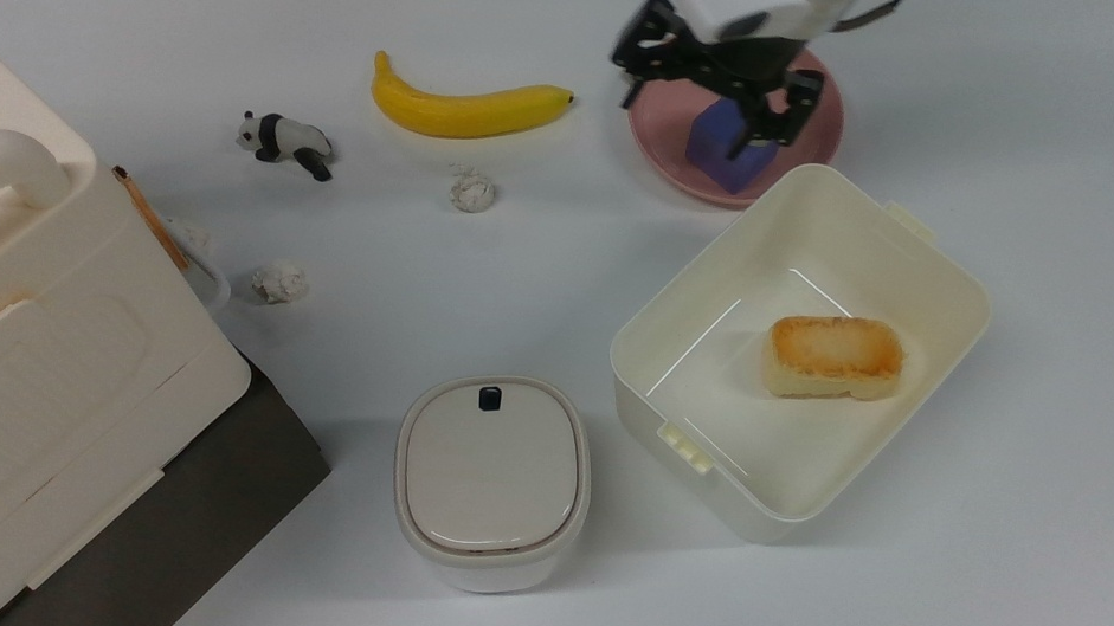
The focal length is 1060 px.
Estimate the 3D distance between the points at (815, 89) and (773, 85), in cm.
2.9
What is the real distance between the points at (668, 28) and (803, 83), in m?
0.103
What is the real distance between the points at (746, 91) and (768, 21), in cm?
10.9
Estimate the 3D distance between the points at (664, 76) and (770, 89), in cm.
7.6
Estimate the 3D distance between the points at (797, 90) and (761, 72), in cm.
5.5
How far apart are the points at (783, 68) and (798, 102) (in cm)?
4.7
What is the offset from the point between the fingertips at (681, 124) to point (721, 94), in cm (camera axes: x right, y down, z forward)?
2.4, -1.3, -6.0
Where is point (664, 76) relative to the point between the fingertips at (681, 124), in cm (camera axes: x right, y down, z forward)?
-1.8, -2.5, -6.6
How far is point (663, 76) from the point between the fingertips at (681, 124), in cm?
7.3
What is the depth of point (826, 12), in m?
0.642
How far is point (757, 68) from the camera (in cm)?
70.1
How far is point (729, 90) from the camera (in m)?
0.762
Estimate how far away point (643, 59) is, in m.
0.776
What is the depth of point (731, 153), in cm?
82.1
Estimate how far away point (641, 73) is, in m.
0.775
